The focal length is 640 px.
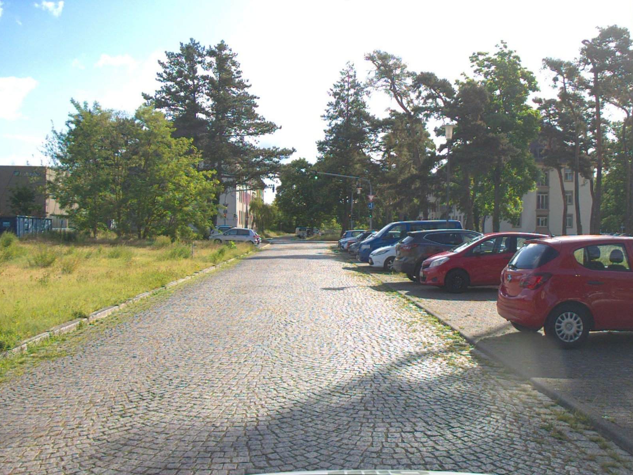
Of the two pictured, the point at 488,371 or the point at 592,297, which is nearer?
the point at 488,371

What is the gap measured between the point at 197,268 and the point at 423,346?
15.1m

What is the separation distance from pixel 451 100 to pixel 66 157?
30.3 metres

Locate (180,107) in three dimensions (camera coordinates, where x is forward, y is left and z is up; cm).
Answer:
(6956, 1469, 1339)

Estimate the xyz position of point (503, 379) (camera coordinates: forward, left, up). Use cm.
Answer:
(674, -199, -145)

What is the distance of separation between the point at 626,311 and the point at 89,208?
46122 mm

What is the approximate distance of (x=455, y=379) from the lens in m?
6.65

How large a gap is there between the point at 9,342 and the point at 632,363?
7.56 m

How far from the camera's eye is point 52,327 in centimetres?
966

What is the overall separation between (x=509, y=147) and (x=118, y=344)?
47.1 meters

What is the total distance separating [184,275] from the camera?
20.1m

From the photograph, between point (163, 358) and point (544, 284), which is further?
point (544, 284)

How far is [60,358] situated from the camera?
26.5 feet

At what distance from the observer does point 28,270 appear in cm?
2135

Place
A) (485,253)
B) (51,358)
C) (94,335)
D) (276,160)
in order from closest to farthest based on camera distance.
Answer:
(51,358) < (94,335) < (485,253) < (276,160)

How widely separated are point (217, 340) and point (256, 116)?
209ft

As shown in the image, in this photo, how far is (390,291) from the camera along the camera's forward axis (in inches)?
652

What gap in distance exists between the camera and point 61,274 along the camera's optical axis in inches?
785

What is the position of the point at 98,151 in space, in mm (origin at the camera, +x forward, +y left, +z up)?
(47351, 15887, 5994)

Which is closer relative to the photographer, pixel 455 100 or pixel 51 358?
pixel 51 358

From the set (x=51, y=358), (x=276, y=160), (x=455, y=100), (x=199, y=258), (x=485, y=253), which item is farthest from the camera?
(x=276, y=160)

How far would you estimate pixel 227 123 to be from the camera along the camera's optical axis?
69.3 meters

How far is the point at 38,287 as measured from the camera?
14884 mm
